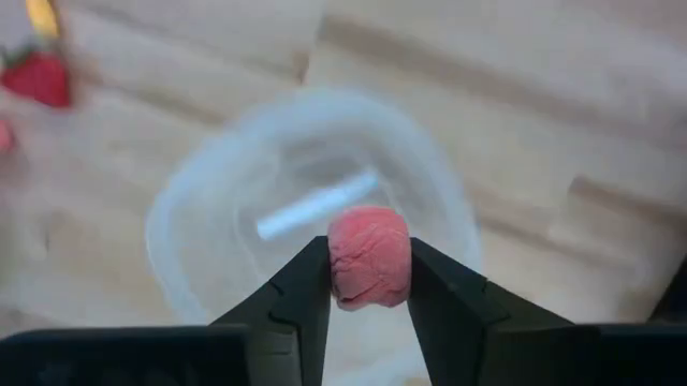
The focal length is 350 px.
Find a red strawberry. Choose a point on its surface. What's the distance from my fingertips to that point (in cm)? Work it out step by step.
Where the fingertips would meet: pixel (375, 253), depth ≈ 10.9 cm
Red strawberry: pixel (37, 78), depth ≈ 21.4 cm
Ahead = object depth - fingertip depth = 21.4 - 10.9 = 10.5 cm
Right of the fingertips ≈ -19.9 cm
Down from the fingertips ≈ -9.0 cm
Distance = √(ahead² + right² + down²) = √(10.5² + (-19.9)² + (-9.0)²) = 24.2 cm
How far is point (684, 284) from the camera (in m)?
0.232
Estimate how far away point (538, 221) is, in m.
0.233
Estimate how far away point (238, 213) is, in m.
0.237
